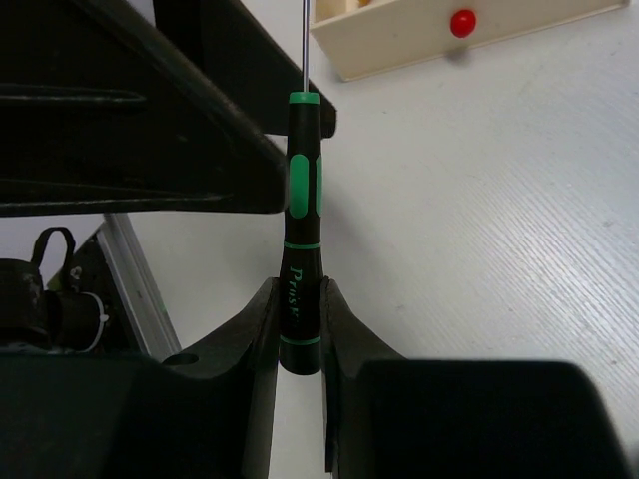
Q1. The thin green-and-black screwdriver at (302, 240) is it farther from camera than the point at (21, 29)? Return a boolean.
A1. True

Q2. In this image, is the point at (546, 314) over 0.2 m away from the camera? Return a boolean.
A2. True

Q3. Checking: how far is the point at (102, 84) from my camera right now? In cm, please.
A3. That's 8 cm.

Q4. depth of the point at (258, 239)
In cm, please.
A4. 38 cm from the camera.

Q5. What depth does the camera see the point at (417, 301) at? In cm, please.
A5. That's 30 cm.

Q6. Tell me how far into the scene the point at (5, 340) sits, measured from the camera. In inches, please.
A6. Roughly 13 in from the viewpoint.

